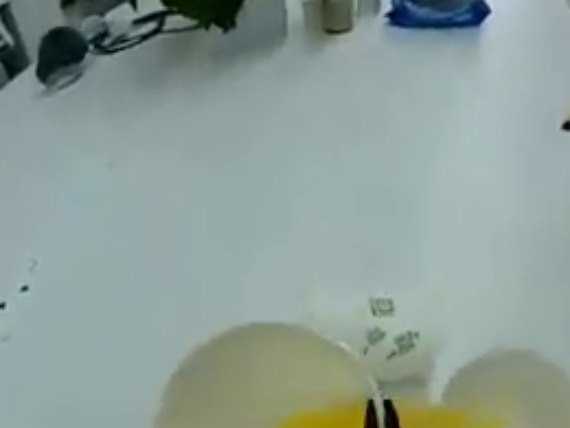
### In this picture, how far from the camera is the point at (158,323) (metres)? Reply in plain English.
The z-distance from the camera to the point at (158,323) is 0.384 m.

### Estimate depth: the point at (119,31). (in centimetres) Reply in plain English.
Looking through the camera, the point at (119,31) is about 98.4 cm away.

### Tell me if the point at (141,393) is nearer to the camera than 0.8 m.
yep

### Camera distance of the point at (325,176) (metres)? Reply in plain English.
Looking through the camera, the point at (325,176) is about 0.482 m away.

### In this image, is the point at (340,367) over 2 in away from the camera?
yep

